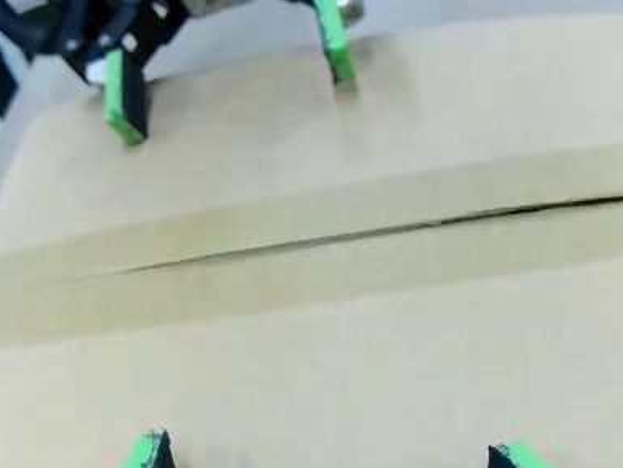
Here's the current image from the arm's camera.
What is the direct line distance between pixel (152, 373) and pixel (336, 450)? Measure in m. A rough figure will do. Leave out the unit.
0.06
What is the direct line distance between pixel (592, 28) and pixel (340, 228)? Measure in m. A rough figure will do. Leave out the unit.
0.17
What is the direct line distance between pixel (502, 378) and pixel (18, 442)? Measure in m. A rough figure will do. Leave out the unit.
0.15
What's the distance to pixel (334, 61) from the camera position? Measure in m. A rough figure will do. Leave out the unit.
0.23
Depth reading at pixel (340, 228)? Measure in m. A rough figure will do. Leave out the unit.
0.20
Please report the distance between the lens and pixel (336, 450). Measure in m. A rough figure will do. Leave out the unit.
0.15
